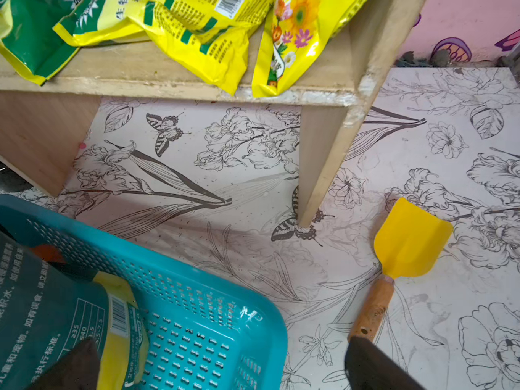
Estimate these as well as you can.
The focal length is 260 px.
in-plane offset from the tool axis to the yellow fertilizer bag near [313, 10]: 4.8 cm to the right, 11.5 cm up
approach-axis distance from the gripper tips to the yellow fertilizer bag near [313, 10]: 10.9 cm
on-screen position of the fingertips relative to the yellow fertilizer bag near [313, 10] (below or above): below
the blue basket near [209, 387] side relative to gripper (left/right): left
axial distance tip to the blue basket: 10.7 cm
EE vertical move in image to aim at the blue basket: down
